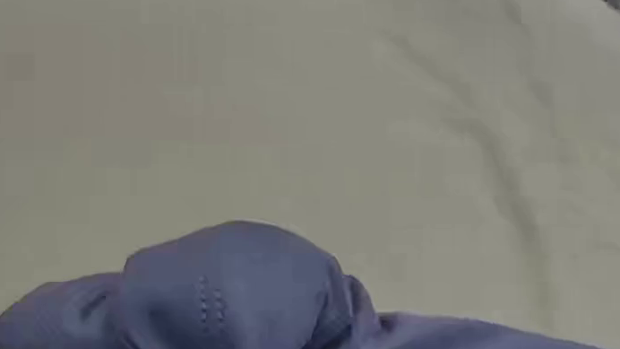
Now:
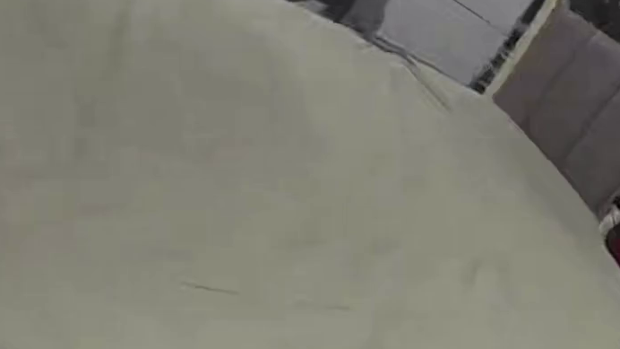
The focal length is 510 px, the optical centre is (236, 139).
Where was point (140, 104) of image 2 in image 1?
[568, 93]
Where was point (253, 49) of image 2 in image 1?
[599, 42]
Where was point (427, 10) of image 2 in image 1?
out of view
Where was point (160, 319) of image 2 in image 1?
out of view
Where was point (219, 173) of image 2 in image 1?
out of view
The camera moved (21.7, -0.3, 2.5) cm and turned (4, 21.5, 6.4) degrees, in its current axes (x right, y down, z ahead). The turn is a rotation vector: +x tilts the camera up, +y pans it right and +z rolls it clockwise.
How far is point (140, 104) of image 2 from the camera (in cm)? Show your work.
Match in image 1: (568, 93)
Lens distortion: too large to triangulate
Depth: about 45.9 cm
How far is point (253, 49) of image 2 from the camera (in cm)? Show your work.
Match in image 1: (599, 42)
Lens distortion: too large to triangulate
Depth: about 71.6 cm
